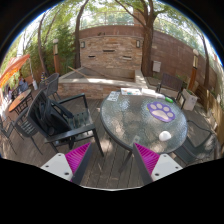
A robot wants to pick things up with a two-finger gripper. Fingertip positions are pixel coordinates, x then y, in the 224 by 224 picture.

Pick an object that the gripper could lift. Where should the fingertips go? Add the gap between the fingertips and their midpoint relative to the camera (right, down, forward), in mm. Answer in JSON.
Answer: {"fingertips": [[161, 131], [167, 142]], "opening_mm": 89, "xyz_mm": [324, 156, 453]}

